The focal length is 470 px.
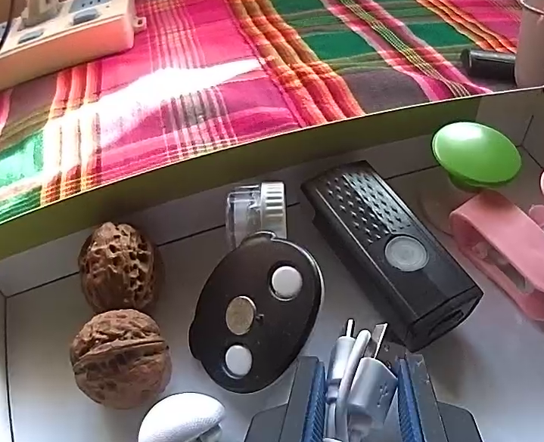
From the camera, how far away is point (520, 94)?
17.0cm

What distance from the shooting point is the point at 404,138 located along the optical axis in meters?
0.169

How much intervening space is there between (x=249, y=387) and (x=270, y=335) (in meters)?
0.016

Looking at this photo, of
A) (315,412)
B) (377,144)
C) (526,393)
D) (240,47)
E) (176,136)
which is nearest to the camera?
(315,412)

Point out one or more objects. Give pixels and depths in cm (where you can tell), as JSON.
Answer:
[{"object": "white power strip", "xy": [38, 51], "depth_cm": 26.6}, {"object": "clear jar", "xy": [253, 207]}, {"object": "white cap", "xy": [178, 422], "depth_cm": 10.3}, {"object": "black key fob", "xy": [257, 316], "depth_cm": 12.4}, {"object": "green dome", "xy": [477, 154], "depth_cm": 14.8}, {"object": "coiled white USB cable", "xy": [352, 418]}]

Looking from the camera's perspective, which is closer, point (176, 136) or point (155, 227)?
point (155, 227)

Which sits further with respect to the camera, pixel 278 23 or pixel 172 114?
pixel 278 23

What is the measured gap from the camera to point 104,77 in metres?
0.263

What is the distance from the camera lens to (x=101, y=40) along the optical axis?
275mm

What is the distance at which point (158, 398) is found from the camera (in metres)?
0.130

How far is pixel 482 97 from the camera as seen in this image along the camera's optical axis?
0.166m

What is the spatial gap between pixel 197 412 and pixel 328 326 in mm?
54

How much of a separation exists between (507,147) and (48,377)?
177 mm

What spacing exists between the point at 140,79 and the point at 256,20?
9.9 cm

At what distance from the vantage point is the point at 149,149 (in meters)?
0.209

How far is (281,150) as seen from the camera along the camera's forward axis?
0.512 feet

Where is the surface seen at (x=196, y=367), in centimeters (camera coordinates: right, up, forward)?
(-2.4, -4.4, 13.7)

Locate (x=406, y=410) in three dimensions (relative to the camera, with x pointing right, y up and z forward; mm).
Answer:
(28, -41, 92)
